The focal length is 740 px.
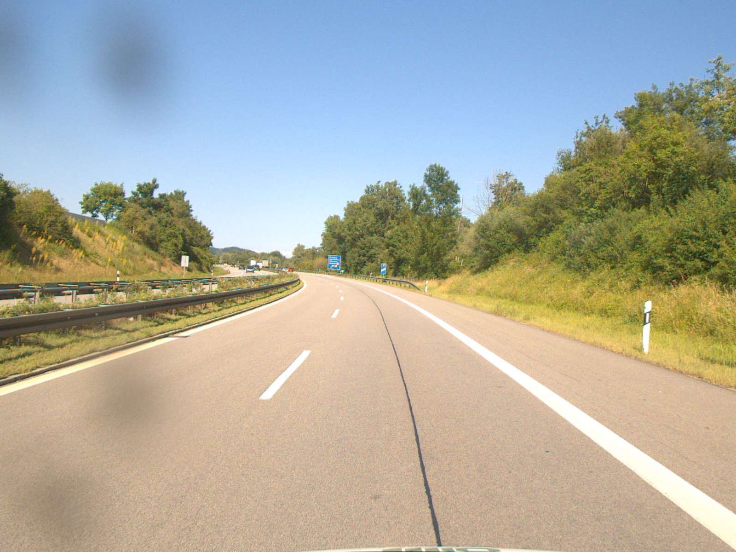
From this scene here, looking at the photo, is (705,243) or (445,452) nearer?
(445,452)

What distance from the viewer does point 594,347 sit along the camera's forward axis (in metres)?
15.7

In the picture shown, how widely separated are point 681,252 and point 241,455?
21.8m

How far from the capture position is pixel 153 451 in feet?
21.7

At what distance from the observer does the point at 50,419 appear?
8.02 m

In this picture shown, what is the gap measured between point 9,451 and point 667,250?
2422 centimetres

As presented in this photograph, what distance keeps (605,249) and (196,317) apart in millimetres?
19846

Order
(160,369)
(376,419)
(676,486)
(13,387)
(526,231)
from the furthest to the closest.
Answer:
(526,231) > (160,369) > (13,387) > (376,419) > (676,486)

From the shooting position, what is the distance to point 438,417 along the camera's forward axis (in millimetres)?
8013

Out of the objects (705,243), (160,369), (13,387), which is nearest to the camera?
(13,387)

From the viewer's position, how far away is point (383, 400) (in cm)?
905

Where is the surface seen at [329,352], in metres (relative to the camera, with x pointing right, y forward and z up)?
(-0.76, 14.64, -1.43)

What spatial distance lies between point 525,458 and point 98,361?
9.47 meters

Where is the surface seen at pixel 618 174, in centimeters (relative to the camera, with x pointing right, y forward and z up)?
(1346, 3924, 519)

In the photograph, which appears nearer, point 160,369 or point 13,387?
point 13,387

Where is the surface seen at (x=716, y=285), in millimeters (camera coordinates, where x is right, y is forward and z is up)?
(10327, 21564, -281)

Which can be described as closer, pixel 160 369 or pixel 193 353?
pixel 160 369

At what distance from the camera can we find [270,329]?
20.9 m

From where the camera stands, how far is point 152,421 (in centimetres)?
795

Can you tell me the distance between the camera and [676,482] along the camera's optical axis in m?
5.44

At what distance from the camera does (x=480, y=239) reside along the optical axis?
62670 mm

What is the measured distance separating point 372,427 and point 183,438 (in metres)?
1.82

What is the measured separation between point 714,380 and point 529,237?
5100cm
